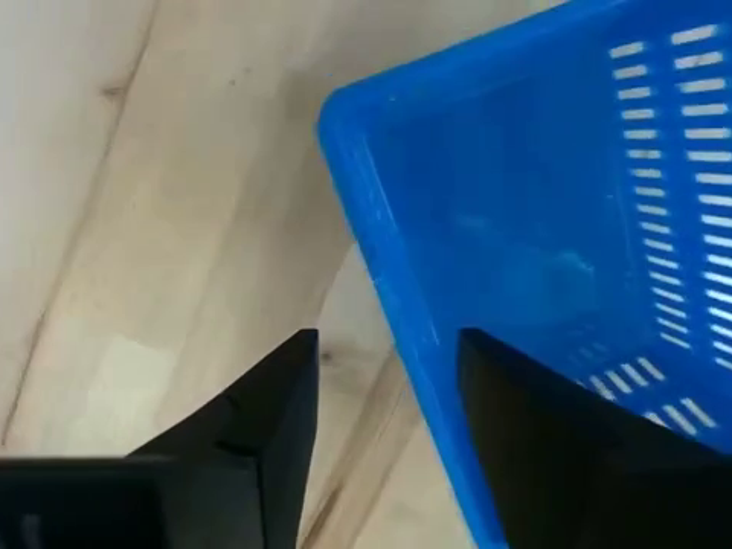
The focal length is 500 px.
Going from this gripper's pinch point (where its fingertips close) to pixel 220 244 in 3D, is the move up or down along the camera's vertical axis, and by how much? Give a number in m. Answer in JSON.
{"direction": "up", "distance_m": 0.028}

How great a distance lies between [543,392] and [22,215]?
0.170 meters

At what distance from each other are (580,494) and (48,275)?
17.5 centimetres

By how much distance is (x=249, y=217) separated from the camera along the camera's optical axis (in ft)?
0.564

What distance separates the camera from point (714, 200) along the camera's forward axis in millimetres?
165

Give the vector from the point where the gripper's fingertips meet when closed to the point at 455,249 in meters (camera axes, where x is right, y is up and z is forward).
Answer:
(0.025, 0.027, 0.074)

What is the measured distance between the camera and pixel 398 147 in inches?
6.67

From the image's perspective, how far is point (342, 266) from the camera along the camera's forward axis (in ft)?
0.596

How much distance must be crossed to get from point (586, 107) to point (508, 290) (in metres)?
0.071

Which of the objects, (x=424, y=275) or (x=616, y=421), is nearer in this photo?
(x=616, y=421)

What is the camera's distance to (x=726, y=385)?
18.1 centimetres

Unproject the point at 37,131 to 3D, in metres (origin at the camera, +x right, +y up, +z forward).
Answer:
(-0.105, 0.046, 0.154)

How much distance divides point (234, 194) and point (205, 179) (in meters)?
0.011

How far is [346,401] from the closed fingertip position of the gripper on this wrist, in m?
0.096

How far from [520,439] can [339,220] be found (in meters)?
0.115

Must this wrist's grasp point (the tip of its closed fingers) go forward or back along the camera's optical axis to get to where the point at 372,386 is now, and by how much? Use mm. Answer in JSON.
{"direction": "forward", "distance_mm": 88}

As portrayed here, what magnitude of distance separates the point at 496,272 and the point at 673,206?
0.214 feet

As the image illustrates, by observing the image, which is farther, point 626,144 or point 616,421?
point 626,144

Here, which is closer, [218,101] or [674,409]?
[218,101]

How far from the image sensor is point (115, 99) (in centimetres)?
15.5

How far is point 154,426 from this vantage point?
0.190 m

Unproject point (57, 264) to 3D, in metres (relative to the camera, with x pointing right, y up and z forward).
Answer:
(-0.106, 0.003, 0.167)

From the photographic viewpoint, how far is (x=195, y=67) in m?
0.156

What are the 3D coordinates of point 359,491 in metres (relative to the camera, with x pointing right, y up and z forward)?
(-0.003, -0.093, 0.212)

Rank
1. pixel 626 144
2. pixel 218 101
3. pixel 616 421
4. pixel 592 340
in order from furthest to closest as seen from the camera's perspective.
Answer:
pixel 592 340 → pixel 626 144 → pixel 218 101 → pixel 616 421

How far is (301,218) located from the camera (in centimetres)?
17.5

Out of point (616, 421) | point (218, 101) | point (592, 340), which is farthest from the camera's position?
point (592, 340)
